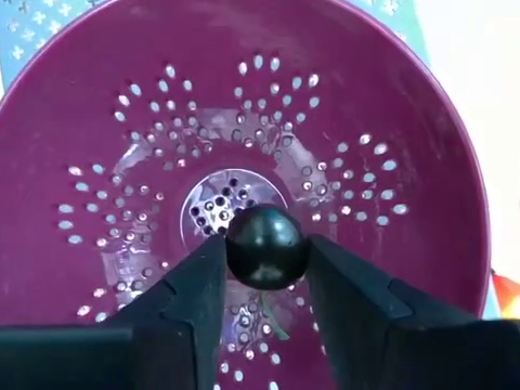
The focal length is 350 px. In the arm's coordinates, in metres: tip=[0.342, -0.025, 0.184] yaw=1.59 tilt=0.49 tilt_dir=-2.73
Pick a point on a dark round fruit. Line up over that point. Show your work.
Dark round fruit: pixel (264, 244)
Where the gripper would land: (274, 254)
Error right in the image ≈ -0.002 m
Error up in the image ≈ 0.004 m
Image right, in the arm's axes = (cos(yaw), sin(yaw)) = (cos(1.59), sin(1.59)) = (-0.019, 1.000)
Image up, in the arm's axes = (-sin(yaw), cos(yaw)) = (-1.000, -0.019)
Move = error right × image right + error up × image up = -0.002 × (-0.019, 1.000) + 0.004 × (-1.000, -0.019) = (-0.004, -0.002) m
Goal = tip + move = (0.342, -0.025) + (-0.004, -0.002) = (0.338, -0.027) m
Length of the move = √((-0.004)² + (-0.002)²) = 0.004 m
Lined up before the move (within 0.02 m)? 0.004 < 0.02, so yes
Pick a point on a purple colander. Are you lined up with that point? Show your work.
Purple colander: pixel (219, 141)
Where the gripper would land: (274, 254)
Error right in the image ≈ -0.028 m
Error up in the image ≈ 0.046 m
Image right, in the arm's axes = (cos(yaw), sin(yaw)) = (cos(1.59), sin(1.59)) = (-0.019, 1.000)
Image up, in the arm's axes = (-sin(yaw), cos(yaw)) = (-1.000, -0.019)
Move = error right × image right + error up × image up = -0.028 × (-0.019, 1.000) + 0.046 × (-1.000, -0.019) = (-0.045, -0.029) m
Goal = tip + move = (0.342, -0.025) + (-0.045, -0.029) = (0.297, -0.054) m
Length of the move = √((-0.045)² + (-0.029)²) = 0.054 m
Lined up (within 0.02 m)? 0.054 ≥ 0.02, so no
